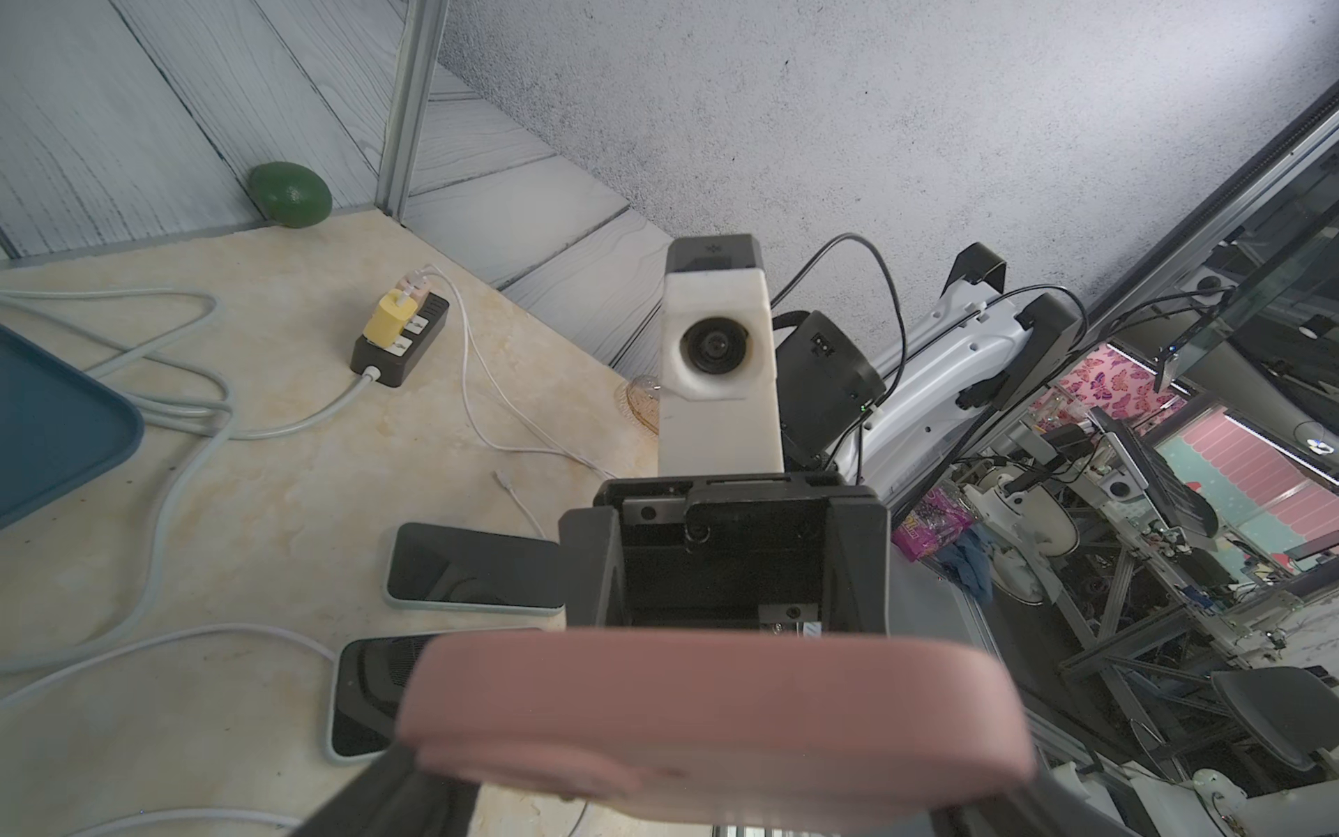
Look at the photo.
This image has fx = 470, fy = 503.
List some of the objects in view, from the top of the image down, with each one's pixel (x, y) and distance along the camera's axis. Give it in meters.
green oval object: [291, 194], 0.523 m
yellow plug adapter: [395, 308], 0.461 m
black power strip: [395, 364], 0.476 m
black smartphone: [430, 566], 0.383 m
black smartphone: [372, 675], 0.313 m

